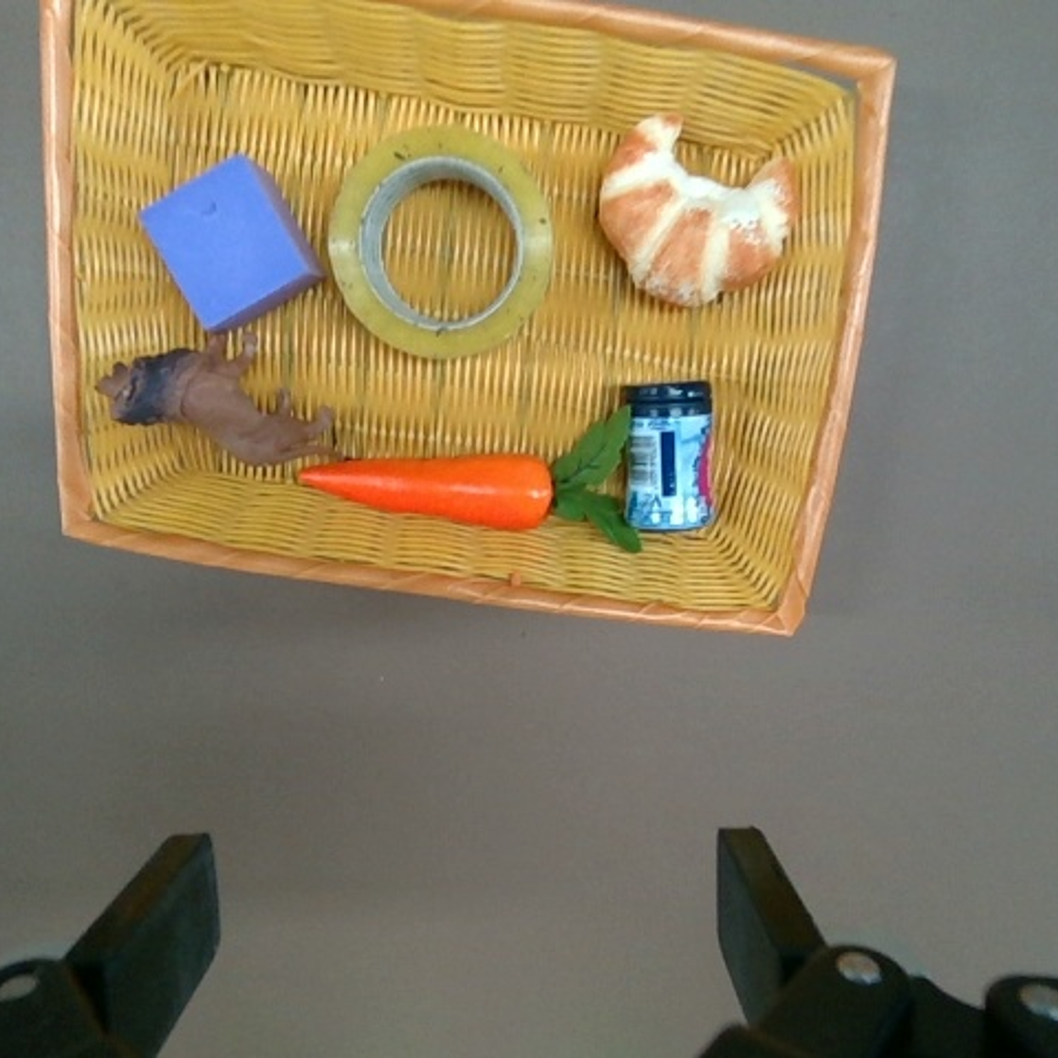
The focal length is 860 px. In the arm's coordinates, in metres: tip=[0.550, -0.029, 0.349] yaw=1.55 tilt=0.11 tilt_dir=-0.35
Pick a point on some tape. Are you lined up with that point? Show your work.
Tape: at (439, 241)
Going straight down, the gripper lands at: (518, 520)
Error right in the image: about -0.043 m
Error up in the image: about 0.150 m
Image right, in the arm's axes = (cos(yaw), sin(yaw)) = (cos(1.55), sin(1.55)) = (0.021, 1.000)
Image up, in the arm's axes = (-sin(yaw), cos(yaw)) = (-1.000, 0.021)
Move = error right * image right + error up * image up = -0.043 * (0.021, 1.000) + 0.150 * (-1.000, 0.021) = (-0.151, -0.040) m
New position = tip + move = (0.550, -0.029) + (-0.151, -0.040) = (0.399, -0.069) m
Length of the move = sqrt((-0.151)^2 + (-0.040)^2) = 0.156 m
Lined up (within 0.02 m)? 0.156 >= 0.02, so no
